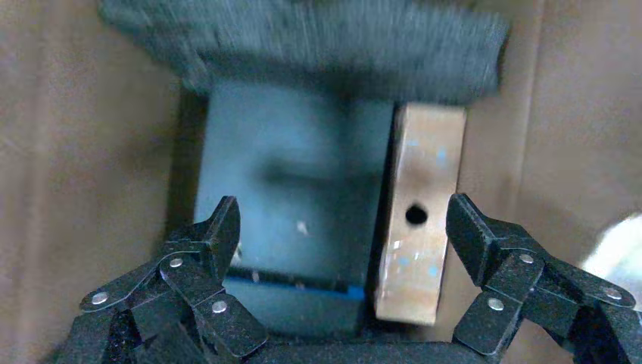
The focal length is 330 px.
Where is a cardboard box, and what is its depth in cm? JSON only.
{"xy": [419, 251], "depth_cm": 28.2}
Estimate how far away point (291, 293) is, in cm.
29.7
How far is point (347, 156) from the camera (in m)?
0.308
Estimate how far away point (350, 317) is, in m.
0.296
